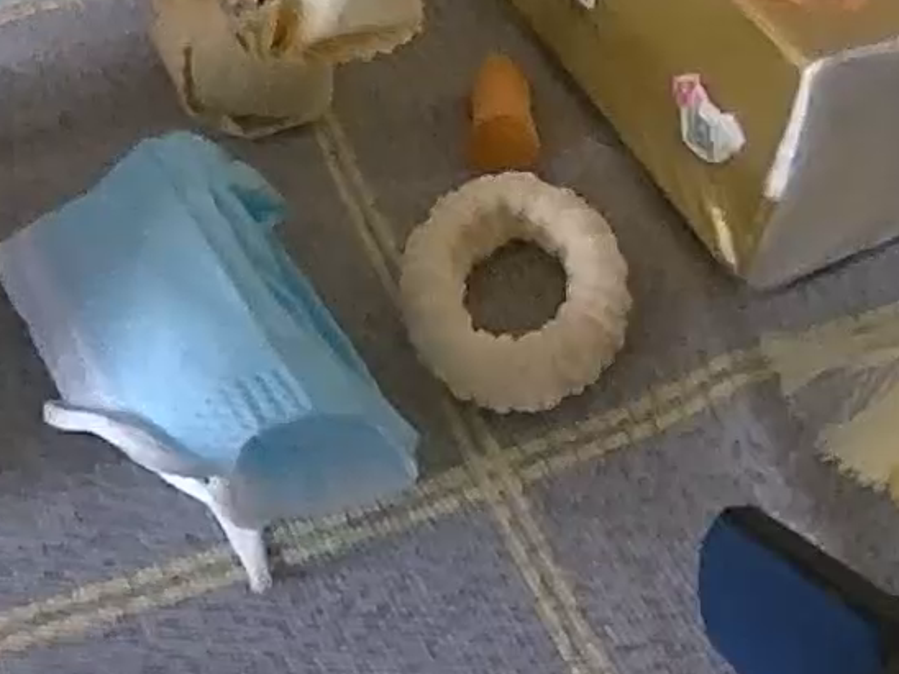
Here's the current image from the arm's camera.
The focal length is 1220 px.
distance from the blue face mask at (184,343) to the cream scrunchie at (512,373) - 0.060 metres
width (the cream scrunchie) - 0.041 metres
viewer distance to the blue face mask - 0.175 metres
distance from camera to the beige cloth at (248,31) - 0.235 metres
